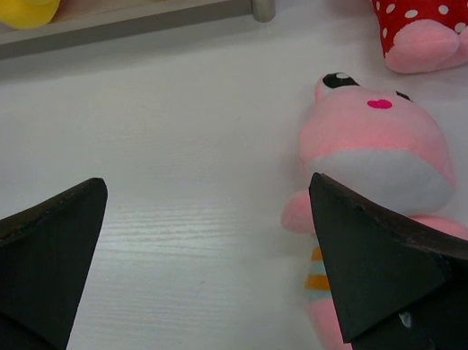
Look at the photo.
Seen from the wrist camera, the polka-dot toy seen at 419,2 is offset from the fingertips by 16.3 cm right.
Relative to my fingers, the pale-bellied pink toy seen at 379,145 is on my right.
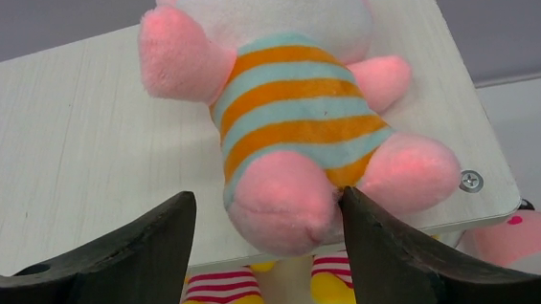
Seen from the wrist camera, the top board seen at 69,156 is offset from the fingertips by 13.4 cm left.
